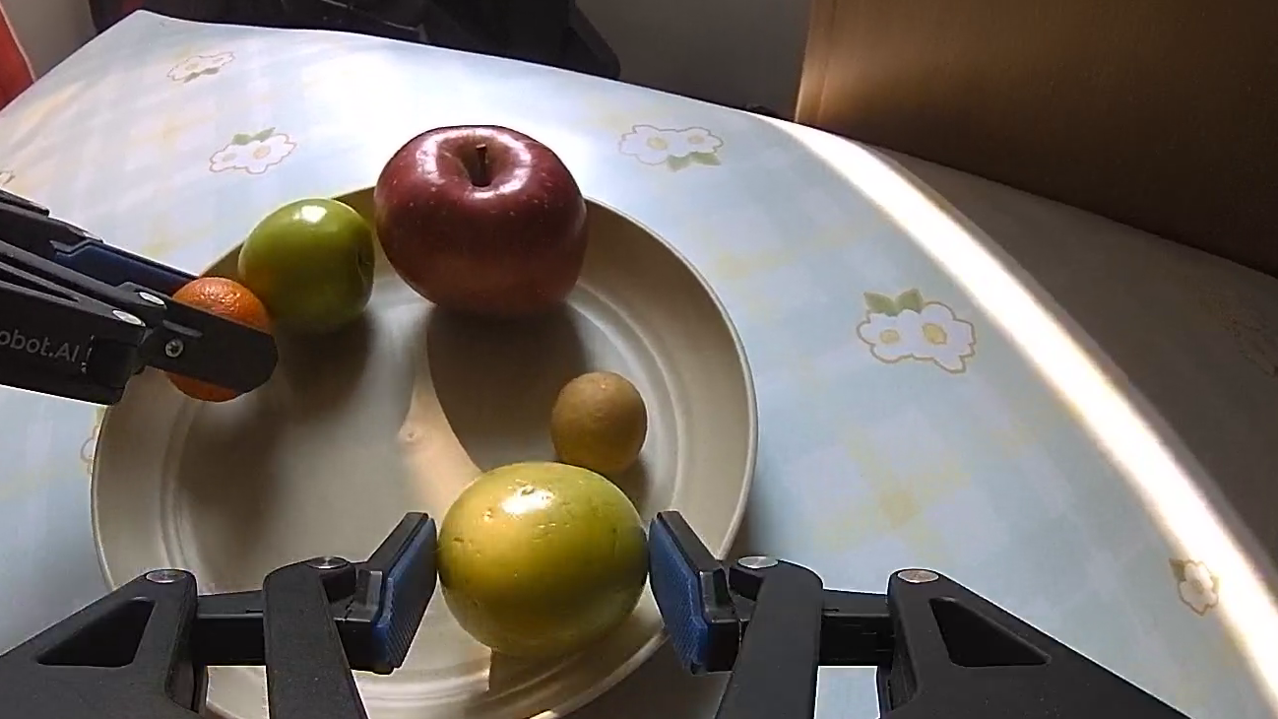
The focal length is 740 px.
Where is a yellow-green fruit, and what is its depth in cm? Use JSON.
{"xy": [543, 558], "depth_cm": 12.3}
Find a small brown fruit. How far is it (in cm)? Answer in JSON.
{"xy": [600, 424], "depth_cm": 19.3}
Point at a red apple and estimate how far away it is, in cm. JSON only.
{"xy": [481, 219], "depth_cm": 20.6}
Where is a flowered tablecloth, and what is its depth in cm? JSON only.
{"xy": [824, 222], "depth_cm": 27.7}
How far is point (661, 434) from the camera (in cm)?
21.3
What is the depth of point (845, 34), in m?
0.309
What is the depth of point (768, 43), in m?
0.914
